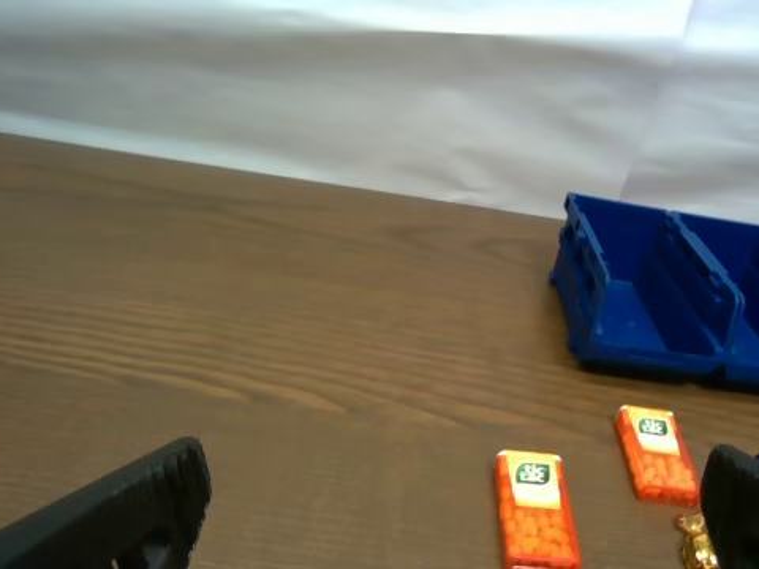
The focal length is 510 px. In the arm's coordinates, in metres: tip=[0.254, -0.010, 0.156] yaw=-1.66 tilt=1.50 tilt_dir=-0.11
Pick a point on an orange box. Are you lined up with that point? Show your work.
Orange box: at (535, 506)
Where the gripper would land if lowered straight down: below the picture
Offset right in the picture ≈ 0.067 m
Offset up in the picture ≈ 0.109 m
Picture right, in the arm's axes = (cos(yaw), sin(yaw)) = (cos(-1.66), sin(-1.66)) = (-0.089, -0.996)
Picture up, in the arm's axes = (-sin(yaw), cos(yaw)) = (0.996, -0.089)
Move = offset right × picture right + offset up × picture up = 0.067 × (-0.089, -0.996) + 0.109 × (0.996, -0.089) = (0.103, -0.076) m
Target = tip + move = (0.254, -0.010) + (0.103, -0.076) = (0.357, -0.086) m
Distance to move = √(0.103² + (-0.076)²) = 0.128 m
Lined up (within 0.02 m)? 0.128 ≥ 0.02, so no
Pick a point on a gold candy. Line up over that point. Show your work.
Gold candy: at (685, 522)
Where the gripper would land if lowered straight down: below the picture
Offset right in the picture ≈ 0.157 m
Offset up in the picture ≈ 0.120 m
Picture right, in the arm's axes = (cos(yaw), sin(yaw)) = (cos(-1.66), sin(-1.66)) = (-0.089, -0.996)
Picture up, in the arm's axes = (-sin(yaw), cos(yaw)) = (0.996, -0.089)
Move = offset right × picture right + offset up × picture up = 0.157 × (-0.089, -0.996) + 0.120 × (0.996, -0.089) = (0.106, -0.167) m
Target = tip + move = (0.254, -0.010) + (0.106, -0.167) = (0.360, -0.177) m
Distance to move = √(0.106² + (-0.167)²) = 0.198 m
Lined up before moving (within 0.02 m)? 0.198 ≥ 0.02, so no
